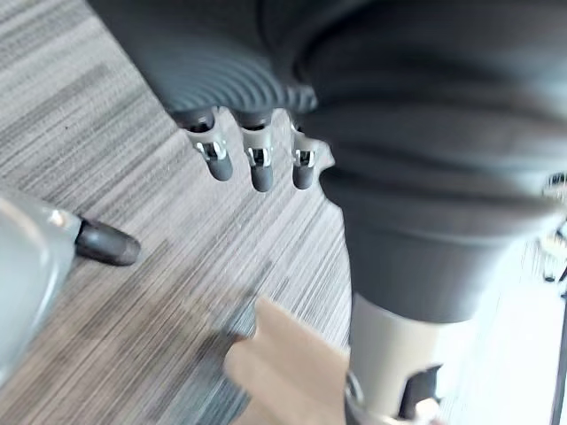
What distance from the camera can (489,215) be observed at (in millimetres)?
48

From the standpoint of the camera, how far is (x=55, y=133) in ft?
1.60

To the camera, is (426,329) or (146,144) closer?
(426,329)

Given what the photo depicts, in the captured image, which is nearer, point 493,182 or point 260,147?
point 493,182

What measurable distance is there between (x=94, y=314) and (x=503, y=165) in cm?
63.2

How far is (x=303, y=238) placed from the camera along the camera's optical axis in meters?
0.79

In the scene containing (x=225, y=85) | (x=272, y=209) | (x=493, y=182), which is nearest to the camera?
(x=493, y=182)

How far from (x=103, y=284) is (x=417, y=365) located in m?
0.59

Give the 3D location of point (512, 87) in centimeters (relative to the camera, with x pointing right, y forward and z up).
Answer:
(3.4, 4.0, 2.1)

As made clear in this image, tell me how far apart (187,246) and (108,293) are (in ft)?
0.55

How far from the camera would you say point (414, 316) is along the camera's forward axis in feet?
0.21

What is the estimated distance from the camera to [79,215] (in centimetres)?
50.0

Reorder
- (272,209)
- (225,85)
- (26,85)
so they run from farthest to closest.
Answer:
(272,209)
(26,85)
(225,85)

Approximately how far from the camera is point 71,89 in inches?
19.75

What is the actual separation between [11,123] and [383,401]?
0.67m

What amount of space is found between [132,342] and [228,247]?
0.875 feet

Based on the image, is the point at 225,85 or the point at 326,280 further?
the point at 326,280

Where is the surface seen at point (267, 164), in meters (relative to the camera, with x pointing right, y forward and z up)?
(-0.017, 0.187, 0.041)

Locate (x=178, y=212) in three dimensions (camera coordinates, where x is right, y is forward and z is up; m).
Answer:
(-0.250, 0.596, 0.024)

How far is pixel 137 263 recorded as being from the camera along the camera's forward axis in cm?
54.5

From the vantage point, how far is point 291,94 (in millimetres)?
79

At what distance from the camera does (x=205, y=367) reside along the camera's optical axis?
23.65 inches

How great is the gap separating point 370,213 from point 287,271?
70.2cm
